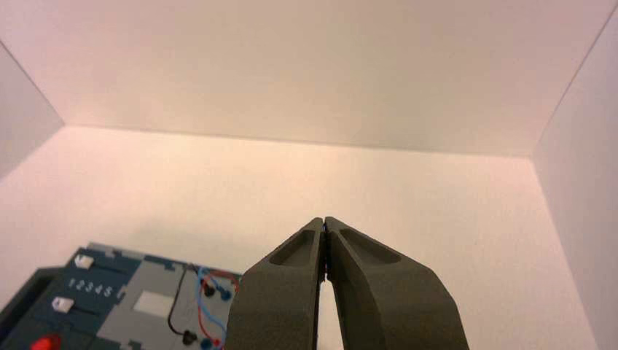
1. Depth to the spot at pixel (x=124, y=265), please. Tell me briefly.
Roughly 419 mm from the viewpoint.
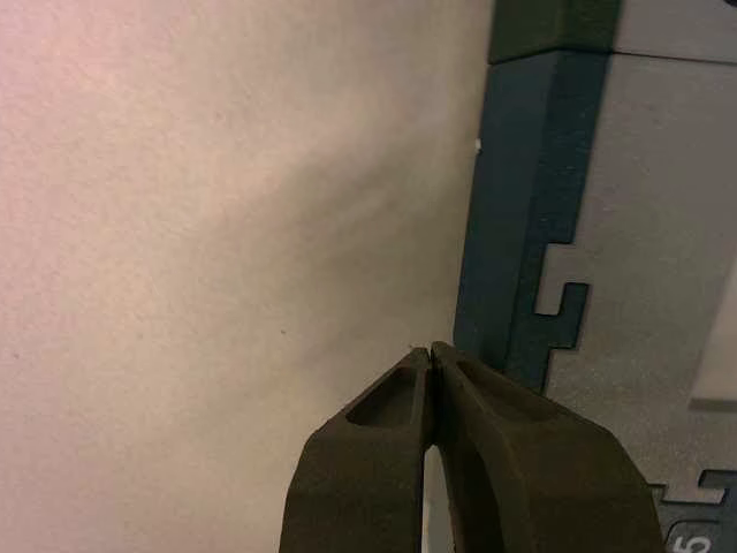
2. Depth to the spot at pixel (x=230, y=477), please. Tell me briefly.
Roughly 210 mm from the viewpoint.
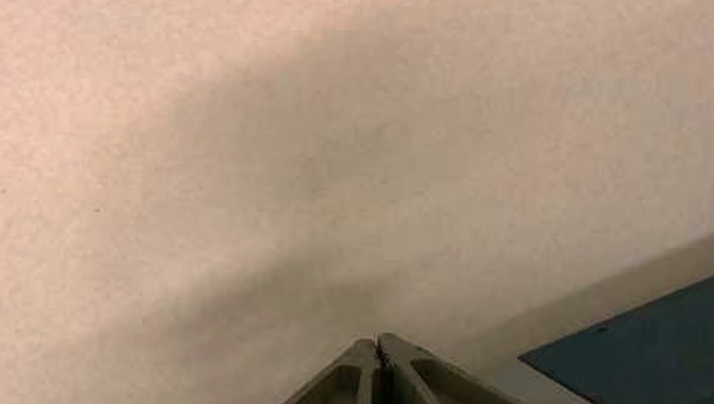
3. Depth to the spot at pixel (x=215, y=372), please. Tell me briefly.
Roughly 206 mm from the viewpoint.
